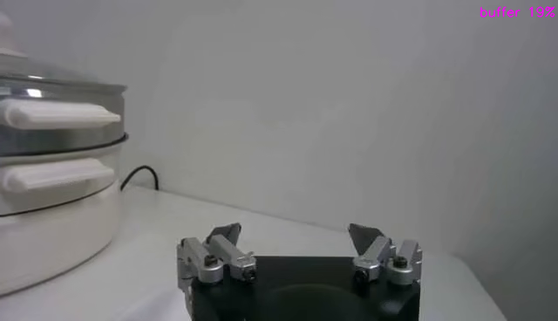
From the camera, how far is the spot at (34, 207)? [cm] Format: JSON {"estimate_cm": 28.2}
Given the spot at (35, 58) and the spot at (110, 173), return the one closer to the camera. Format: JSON {"estimate": "spot at (110, 173)"}
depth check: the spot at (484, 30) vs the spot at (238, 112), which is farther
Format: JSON {"estimate": "spot at (238, 112)"}
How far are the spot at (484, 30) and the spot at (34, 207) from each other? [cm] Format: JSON {"estimate_cm": 62.8}
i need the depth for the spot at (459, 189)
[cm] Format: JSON {"estimate_cm": 48.6}
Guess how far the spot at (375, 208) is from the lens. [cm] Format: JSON {"estimate_cm": 52.7}
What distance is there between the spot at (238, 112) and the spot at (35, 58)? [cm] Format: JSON {"estimate_cm": 53.1}
